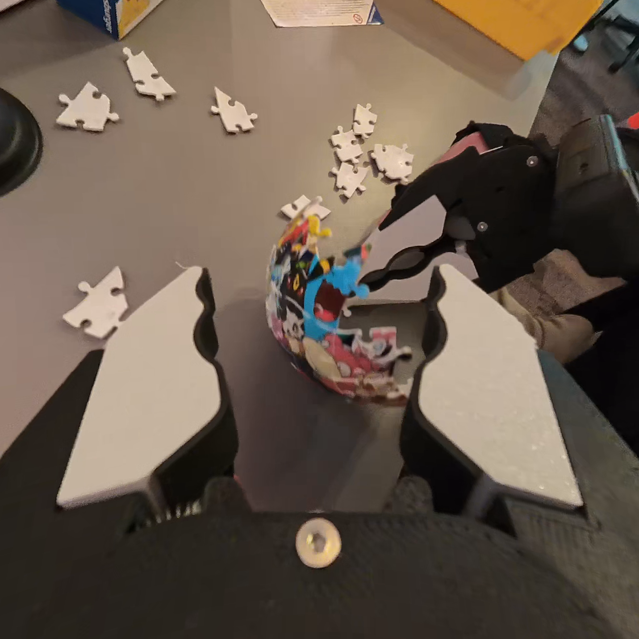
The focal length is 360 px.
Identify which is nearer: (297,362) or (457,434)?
(457,434)

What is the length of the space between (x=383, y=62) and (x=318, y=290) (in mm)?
354

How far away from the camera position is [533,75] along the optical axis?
498mm

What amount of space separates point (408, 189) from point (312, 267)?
10.2 centimetres

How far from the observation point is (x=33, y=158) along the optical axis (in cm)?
21.3

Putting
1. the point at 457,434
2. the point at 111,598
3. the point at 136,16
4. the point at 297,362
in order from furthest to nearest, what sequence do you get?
the point at 136,16 > the point at 297,362 > the point at 457,434 > the point at 111,598

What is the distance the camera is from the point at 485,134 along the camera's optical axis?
0.741 feet

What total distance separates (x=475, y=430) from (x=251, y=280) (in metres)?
0.205

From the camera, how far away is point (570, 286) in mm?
1582

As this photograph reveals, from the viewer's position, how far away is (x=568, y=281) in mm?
1586

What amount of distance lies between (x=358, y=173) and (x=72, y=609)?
323mm

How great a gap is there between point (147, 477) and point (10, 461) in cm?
2.6

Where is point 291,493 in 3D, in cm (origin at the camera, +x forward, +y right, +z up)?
(23.0, -1.7, -10.5)

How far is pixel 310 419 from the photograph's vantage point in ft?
0.806

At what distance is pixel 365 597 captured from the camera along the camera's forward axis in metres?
0.047

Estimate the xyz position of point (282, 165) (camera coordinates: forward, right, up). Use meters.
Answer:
(0.288, -0.030, 0.128)

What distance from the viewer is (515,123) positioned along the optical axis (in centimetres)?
44.4

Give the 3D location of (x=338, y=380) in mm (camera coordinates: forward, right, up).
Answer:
(172, 9, -27)

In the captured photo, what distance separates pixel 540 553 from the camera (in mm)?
54

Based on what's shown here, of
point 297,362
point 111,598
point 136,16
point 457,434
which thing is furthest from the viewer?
point 136,16

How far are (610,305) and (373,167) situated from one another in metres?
0.340
